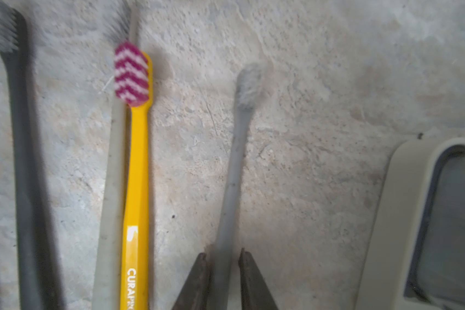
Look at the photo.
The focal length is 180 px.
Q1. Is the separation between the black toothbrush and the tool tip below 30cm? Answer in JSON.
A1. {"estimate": true}

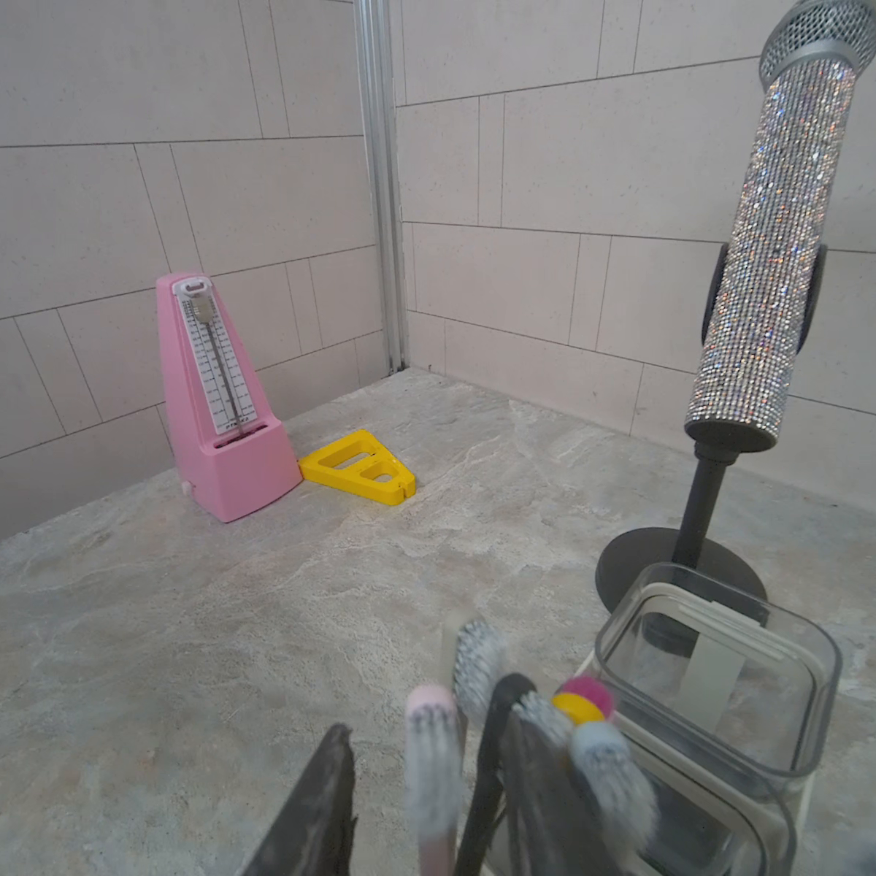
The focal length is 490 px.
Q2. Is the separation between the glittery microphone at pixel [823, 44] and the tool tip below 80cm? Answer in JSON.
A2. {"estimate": true}

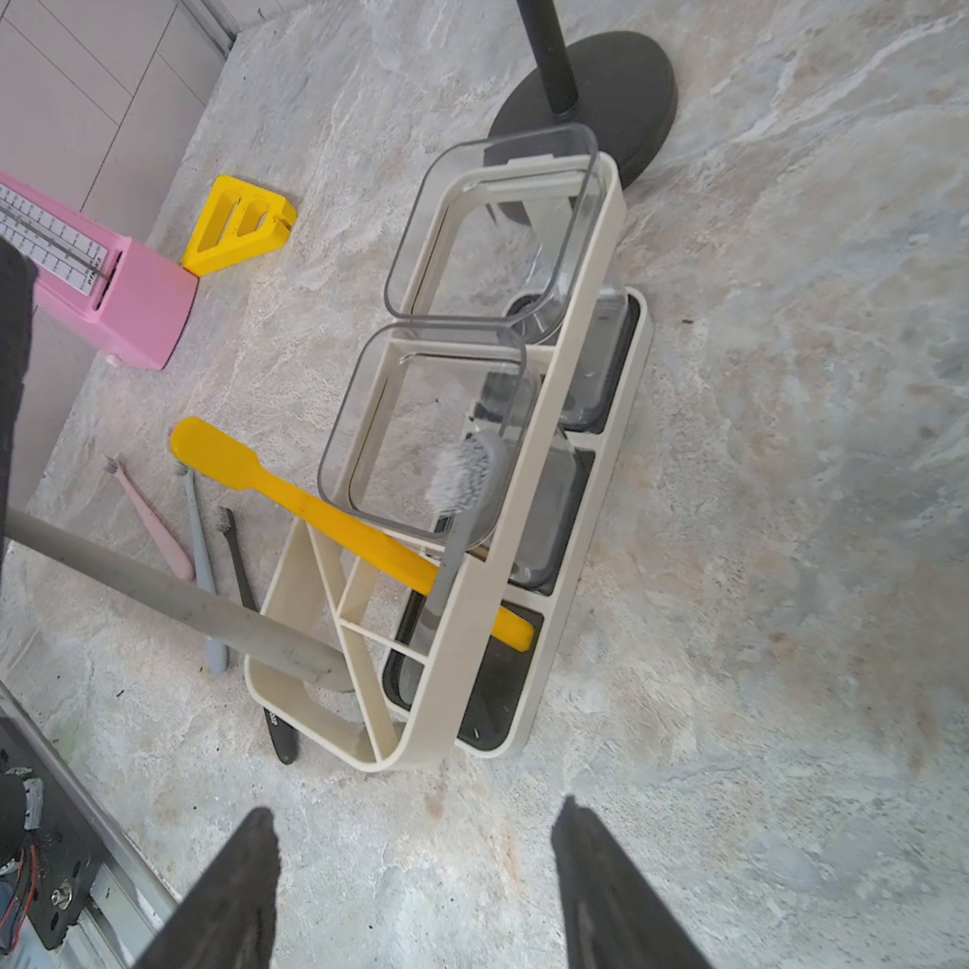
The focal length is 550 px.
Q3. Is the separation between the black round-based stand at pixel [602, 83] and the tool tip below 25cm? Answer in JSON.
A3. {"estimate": false}

